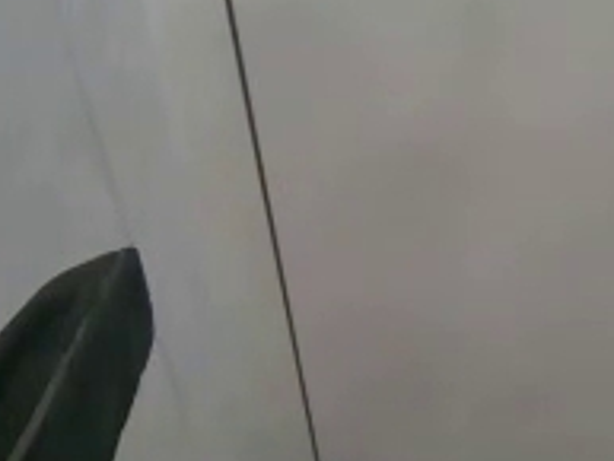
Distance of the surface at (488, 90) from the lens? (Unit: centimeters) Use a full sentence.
Looking through the camera, the surface at (488, 90) is about 45.0 centimeters away.
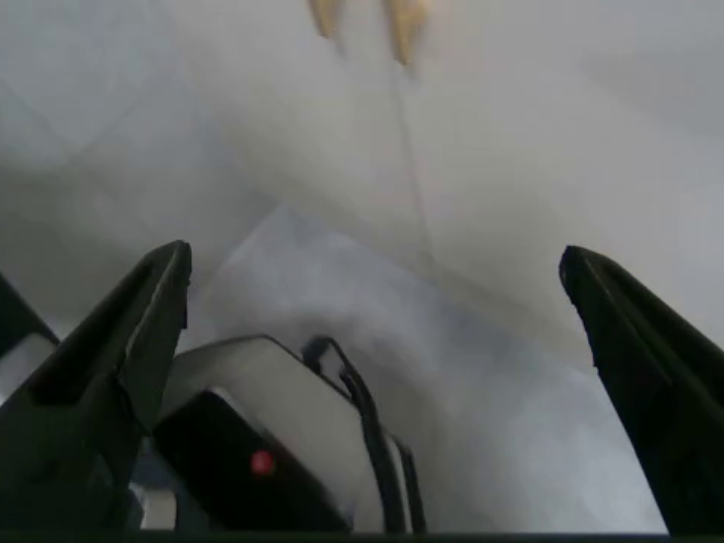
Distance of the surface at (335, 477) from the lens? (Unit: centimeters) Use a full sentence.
Looking through the camera, the surface at (335, 477) is about 59.0 centimeters away.
